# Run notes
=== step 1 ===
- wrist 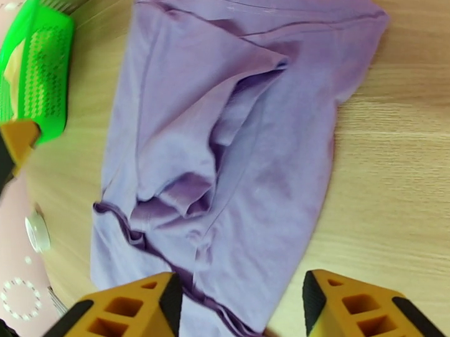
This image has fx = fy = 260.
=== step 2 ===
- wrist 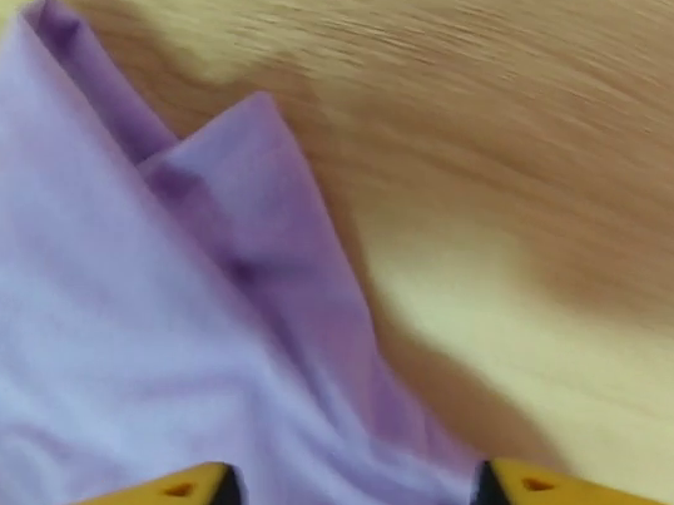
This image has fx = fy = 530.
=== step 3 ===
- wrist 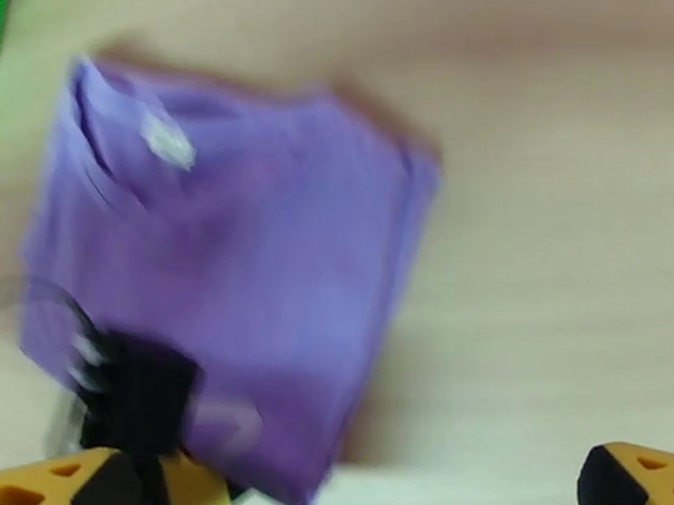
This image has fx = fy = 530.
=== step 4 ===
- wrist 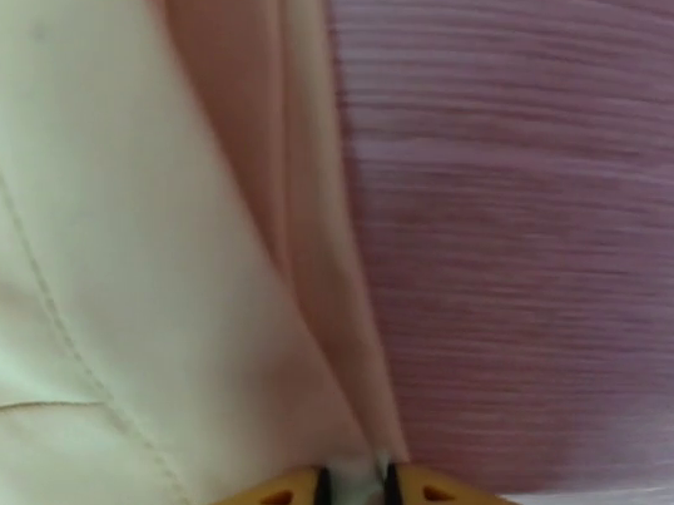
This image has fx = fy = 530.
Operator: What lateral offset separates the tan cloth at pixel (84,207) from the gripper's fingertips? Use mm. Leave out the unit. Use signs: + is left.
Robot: +45
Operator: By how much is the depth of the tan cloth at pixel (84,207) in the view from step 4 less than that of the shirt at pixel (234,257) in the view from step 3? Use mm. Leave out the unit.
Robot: 209
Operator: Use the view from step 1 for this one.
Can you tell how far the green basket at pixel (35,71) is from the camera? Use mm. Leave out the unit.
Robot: 258
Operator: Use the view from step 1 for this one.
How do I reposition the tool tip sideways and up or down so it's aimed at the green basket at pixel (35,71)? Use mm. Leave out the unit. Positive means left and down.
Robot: +285, -70
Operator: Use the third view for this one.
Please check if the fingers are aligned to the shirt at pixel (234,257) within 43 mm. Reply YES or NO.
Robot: NO
